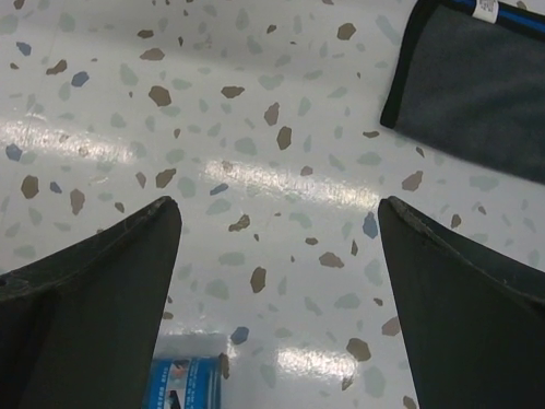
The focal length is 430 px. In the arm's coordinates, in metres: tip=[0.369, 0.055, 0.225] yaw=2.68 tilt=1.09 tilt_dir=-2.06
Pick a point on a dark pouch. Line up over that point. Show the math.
Dark pouch: at (517, 94)
Where the gripper would land: (270, 228)
Gap right in the image: about 0.218 m
Gap up in the image: about 0.116 m
Image right, in the arm's axes = (cos(yaw), sin(yaw)) = (cos(2.68), sin(2.68)) = (-0.895, 0.445)
Image up, in the arm's axes = (-sin(yaw), cos(yaw)) = (-0.445, -0.895)
Move = gap right * image right + gap up * image up = 0.218 * (-0.895, 0.445) + 0.116 * (-0.445, -0.895) = (-0.247, -0.007) m
Target = tip + move = (0.369, 0.055) + (-0.247, -0.007) = (0.122, 0.048) m
Length of the move = sqrt((-0.247)^2 + (-0.007)^2) = 0.247 m
Lined up to begin with (within 0.02 m)? 0.247 >= 0.02, so no
